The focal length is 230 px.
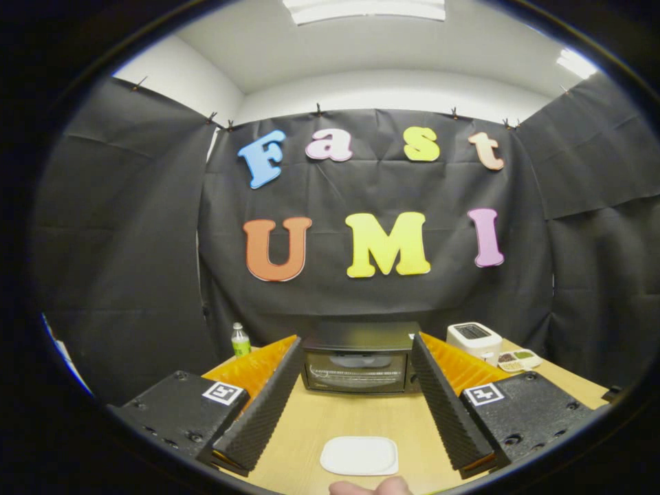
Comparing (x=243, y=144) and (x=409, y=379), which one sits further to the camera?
(x=243, y=144)

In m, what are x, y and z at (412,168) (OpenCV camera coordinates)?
(0.381, -0.445, 0.968)

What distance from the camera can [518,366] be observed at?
15.79 inches

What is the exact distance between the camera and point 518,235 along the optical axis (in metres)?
0.807

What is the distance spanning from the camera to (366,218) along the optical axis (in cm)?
95.5

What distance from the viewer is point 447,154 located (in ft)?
3.136

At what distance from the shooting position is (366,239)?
0.930 m

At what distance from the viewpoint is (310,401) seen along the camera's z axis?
465 mm

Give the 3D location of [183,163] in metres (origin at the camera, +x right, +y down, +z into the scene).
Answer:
(-0.749, -0.481, 0.865)

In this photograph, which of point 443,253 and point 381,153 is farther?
point 381,153

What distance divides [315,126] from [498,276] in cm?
128.1

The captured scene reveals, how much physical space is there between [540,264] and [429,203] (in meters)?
0.694

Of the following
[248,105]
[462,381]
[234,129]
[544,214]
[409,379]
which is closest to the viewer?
[462,381]

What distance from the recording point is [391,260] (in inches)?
35.16

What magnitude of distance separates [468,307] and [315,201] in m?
0.863

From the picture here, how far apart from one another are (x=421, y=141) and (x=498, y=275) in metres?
0.859

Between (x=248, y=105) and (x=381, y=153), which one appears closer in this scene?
(x=381, y=153)

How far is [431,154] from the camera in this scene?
0.967 metres

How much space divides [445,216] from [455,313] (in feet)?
1.634

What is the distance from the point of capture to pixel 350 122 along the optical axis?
106.0 cm

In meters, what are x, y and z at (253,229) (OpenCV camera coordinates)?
(-0.352, -0.097, 0.987)

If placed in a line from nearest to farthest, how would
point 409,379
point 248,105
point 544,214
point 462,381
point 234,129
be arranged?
1. point 462,381
2. point 409,379
3. point 544,214
4. point 234,129
5. point 248,105

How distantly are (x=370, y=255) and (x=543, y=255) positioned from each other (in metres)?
0.912
